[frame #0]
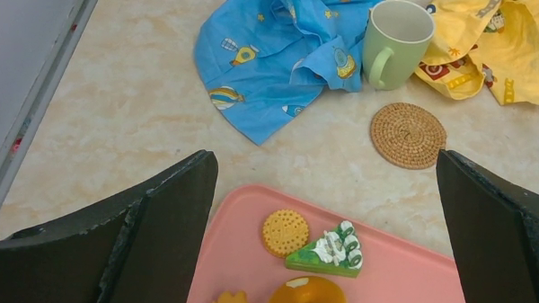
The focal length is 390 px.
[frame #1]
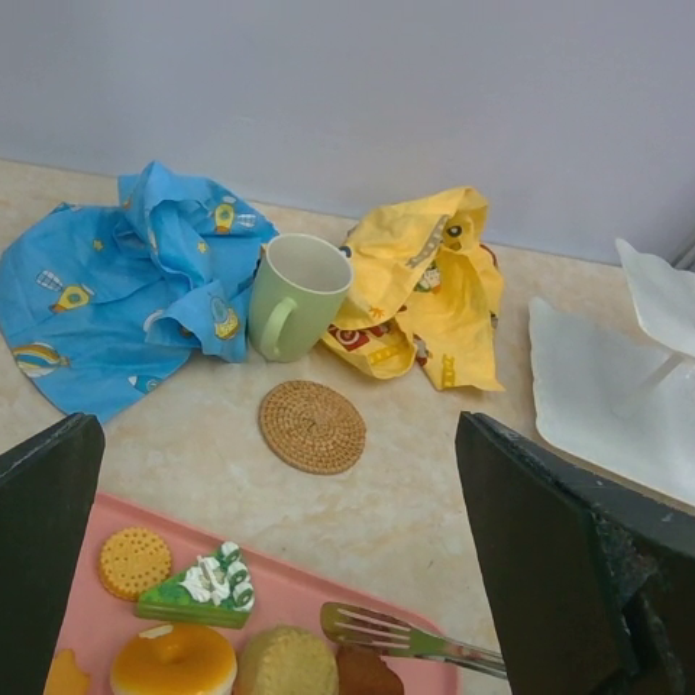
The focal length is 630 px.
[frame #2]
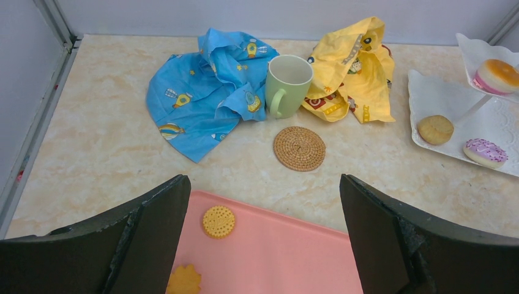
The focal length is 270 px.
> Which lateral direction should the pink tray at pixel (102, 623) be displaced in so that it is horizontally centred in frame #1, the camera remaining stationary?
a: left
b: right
b: right
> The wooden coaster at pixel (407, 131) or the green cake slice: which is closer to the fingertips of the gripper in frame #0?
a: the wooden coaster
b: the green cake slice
b: the green cake slice
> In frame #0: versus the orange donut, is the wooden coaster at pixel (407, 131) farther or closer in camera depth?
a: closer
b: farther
b: farther
